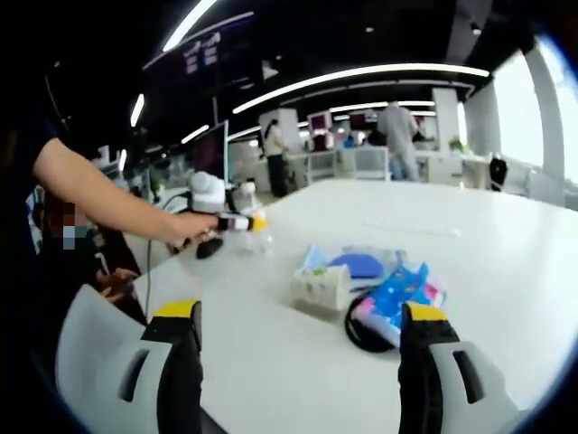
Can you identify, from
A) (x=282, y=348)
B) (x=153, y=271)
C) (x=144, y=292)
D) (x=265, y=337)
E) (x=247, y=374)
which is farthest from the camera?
(x=153, y=271)

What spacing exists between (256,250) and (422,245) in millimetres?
420

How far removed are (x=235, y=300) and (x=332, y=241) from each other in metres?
0.277

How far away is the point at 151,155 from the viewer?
376.6 cm

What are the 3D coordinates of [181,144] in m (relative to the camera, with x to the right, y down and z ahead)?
(-3.310, -2.134, 4.359)

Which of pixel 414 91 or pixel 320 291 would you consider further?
pixel 414 91

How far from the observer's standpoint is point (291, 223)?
63.4cm

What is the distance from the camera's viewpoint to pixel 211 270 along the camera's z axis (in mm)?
427

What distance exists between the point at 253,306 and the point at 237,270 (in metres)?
0.133

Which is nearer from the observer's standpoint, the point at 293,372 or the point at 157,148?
the point at 293,372

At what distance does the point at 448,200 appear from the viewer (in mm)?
611

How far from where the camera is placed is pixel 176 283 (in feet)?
1.259

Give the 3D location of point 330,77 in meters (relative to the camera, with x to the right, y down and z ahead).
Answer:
(0.718, -3.134, 3.312)

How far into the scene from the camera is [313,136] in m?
3.323

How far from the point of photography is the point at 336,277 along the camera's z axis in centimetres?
26.3

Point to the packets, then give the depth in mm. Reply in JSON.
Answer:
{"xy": [393, 298], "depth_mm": 225}

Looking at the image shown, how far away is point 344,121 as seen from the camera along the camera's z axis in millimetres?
5202

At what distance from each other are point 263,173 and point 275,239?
4.041m
